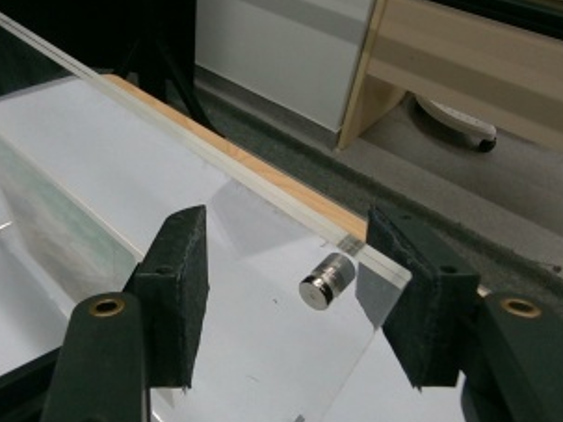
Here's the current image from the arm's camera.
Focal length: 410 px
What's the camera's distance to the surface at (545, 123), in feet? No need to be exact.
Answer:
4 ft.
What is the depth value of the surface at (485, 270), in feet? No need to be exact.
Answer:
4 ft.
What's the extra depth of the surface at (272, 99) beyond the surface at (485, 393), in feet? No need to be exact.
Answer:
5 ft.
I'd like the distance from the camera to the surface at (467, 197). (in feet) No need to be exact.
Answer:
5 ft.
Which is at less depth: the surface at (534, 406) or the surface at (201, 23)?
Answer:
The surface at (534, 406).
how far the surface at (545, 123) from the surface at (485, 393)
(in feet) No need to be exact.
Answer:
4 ft.
